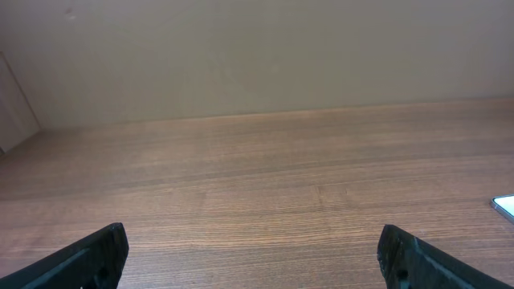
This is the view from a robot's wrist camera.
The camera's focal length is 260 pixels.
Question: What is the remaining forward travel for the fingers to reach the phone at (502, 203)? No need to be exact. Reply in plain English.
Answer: Moving straight along its axis, the tool tip reaches the level of the phone at (502, 203) after 18 cm.

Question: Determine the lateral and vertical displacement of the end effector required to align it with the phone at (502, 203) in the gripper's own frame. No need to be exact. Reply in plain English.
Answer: The in-plane displacement from the gripper axis to the phone at (502, 203) amounts to 29 cm to the right and 13 cm down.

